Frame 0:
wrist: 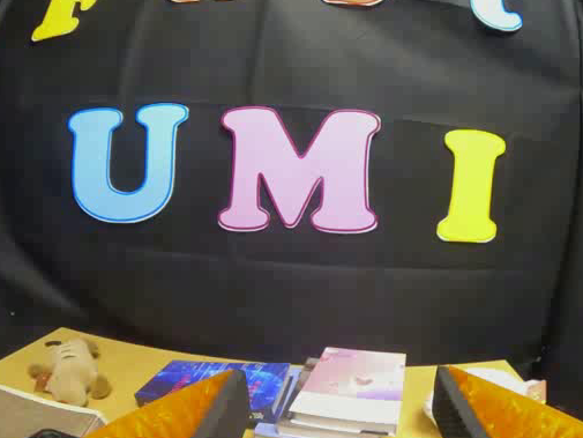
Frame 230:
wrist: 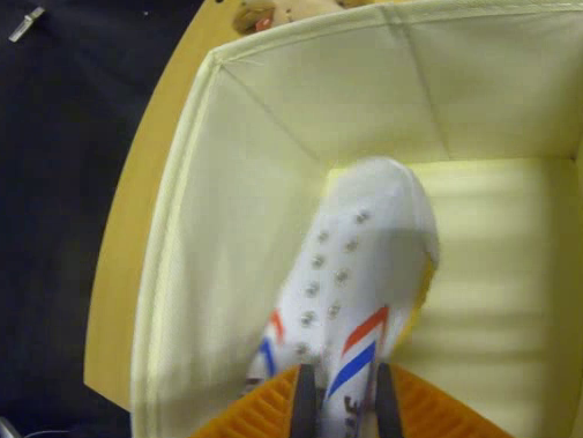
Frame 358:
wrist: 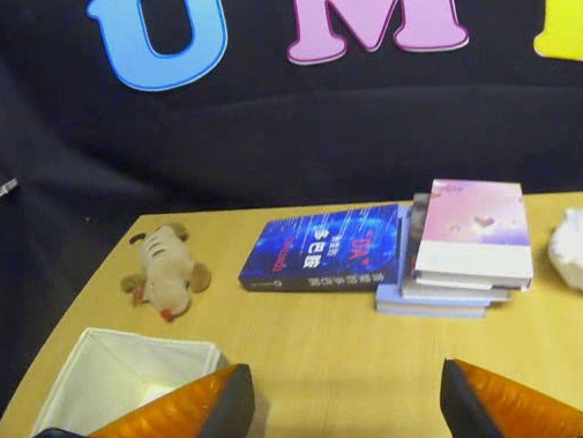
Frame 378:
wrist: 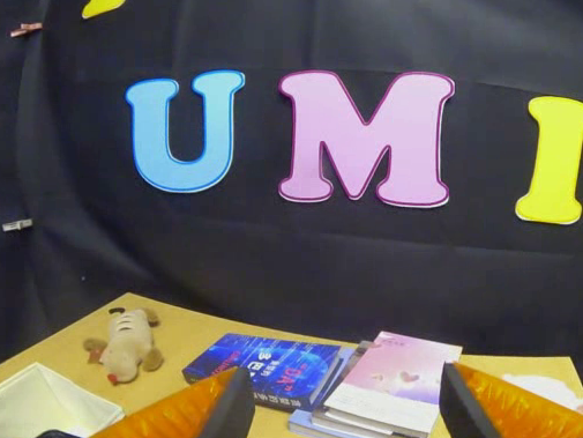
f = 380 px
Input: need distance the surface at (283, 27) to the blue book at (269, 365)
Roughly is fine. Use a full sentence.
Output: A string stretched from the surface at (283, 27) to the blue book at (269, 365) would measure 80 centimeters.
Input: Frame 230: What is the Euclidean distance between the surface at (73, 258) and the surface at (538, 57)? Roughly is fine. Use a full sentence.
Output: Between the surface at (73, 258) and the surface at (538, 57), the distance is 89 centimeters.
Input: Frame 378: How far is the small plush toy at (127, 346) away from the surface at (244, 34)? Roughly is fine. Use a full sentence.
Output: In the real scene, the small plush toy at (127, 346) and the surface at (244, 34) are separated by 82 centimeters, point to point.
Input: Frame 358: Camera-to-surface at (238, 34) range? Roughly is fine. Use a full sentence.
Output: From the lens, the surface at (238, 34) is about 69 centimeters away.
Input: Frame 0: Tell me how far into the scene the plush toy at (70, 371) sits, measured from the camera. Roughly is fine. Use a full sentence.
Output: From the lens, the plush toy at (70, 371) is about 59 centimeters away.
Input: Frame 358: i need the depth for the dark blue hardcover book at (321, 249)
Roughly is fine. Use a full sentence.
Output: Judging by eye, the dark blue hardcover book at (321, 249) is 62 centimeters from the camera.
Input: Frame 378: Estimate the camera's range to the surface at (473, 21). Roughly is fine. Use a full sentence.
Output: From the lens, the surface at (473, 21) is about 63 centimeters away.
